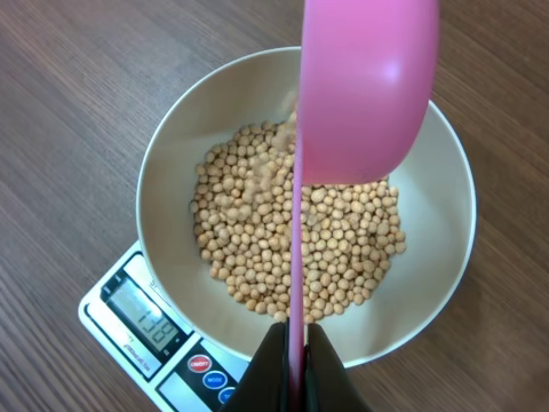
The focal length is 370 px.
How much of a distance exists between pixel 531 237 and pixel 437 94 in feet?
0.456

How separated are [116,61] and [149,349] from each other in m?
0.244

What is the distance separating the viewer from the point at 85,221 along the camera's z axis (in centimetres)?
29.1

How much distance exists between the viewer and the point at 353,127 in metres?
0.101

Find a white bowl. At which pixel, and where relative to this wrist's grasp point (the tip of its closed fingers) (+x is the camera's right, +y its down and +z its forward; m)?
(437, 229), offset (0.086, -0.022, 0.107)

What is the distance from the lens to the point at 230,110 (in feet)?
0.753

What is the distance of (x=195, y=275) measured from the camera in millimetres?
211

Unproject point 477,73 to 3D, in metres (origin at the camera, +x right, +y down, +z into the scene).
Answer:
(0.180, -0.117, 0.315)

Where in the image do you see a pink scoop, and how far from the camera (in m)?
(370, 93), 0.095 m

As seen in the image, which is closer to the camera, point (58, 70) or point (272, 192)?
point (272, 192)

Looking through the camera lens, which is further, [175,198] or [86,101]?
[86,101]

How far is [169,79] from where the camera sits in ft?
1.066

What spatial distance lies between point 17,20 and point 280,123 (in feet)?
0.925

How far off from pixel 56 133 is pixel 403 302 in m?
0.296

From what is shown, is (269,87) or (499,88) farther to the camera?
(499,88)

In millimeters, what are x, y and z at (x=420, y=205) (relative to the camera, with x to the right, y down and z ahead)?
(90, 0, 222)

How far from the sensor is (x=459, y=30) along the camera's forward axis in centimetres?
32.8

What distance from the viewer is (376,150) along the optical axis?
105 millimetres

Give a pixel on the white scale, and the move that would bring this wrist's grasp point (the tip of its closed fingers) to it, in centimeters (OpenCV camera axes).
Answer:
(146,326), offset (-8.9, 4.5, 15.5)

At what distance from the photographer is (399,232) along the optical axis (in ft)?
0.753
